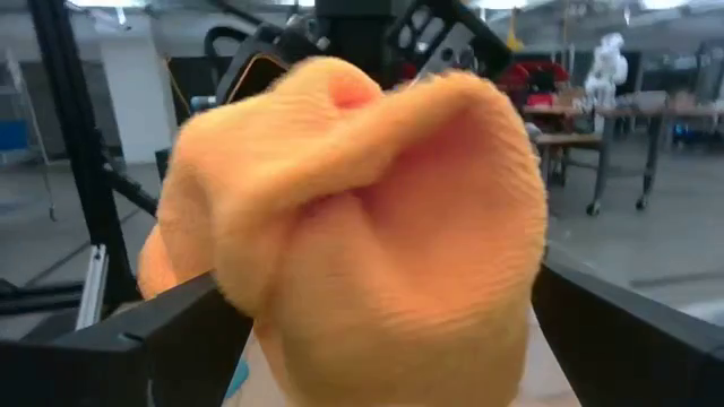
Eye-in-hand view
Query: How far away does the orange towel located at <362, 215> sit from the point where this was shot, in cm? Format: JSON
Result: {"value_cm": 7.5}
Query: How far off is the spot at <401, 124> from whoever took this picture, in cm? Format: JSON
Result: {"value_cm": 7.0}
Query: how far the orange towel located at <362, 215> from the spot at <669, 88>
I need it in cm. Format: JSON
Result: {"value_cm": 544.1}
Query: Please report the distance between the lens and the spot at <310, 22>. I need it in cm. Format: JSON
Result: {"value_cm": 22.4}
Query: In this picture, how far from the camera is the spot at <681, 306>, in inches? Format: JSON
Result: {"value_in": 77.7}
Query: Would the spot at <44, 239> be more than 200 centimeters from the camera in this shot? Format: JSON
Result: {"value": true}
